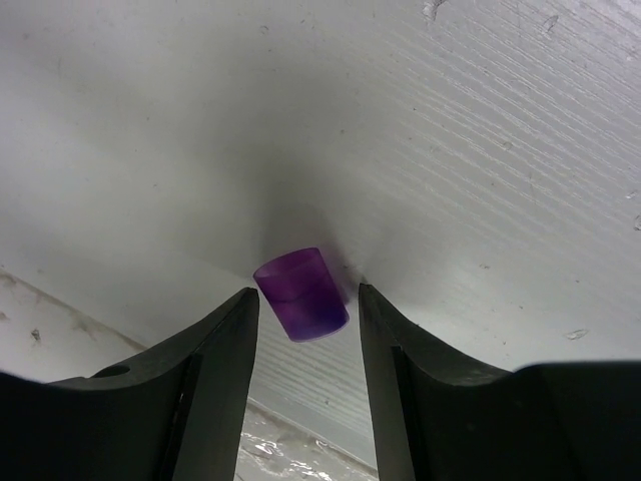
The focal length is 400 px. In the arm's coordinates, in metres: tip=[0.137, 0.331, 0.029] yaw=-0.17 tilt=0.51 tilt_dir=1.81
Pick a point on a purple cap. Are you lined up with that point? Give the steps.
Purple cap: at (296, 285)
Where the gripper would land: (308, 294)
Gap right in the image ~ -0.003 m
Gap up in the image ~ 0.007 m
Image right, in the arm's axes = (cos(yaw), sin(yaw)) = (cos(-0.17), sin(-0.17)) = (0.986, -0.169)
Image up, in the arm's axes = (-sin(yaw), cos(yaw)) = (0.169, 0.986)
Move = gap right * image right + gap up * image up = -0.003 * (0.986, -0.169) + 0.007 * (0.169, 0.986) = (-0.002, 0.007) m
New position = tip + move = (0.137, 0.331) + (-0.002, 0.007) = (0.135, 0.338) m
Distance to move = sqrt((-0.002)**2 + 0.007**2) = 0.007 m
Lined up (within 0.02 m)? 0.007 < 0.02, so yes
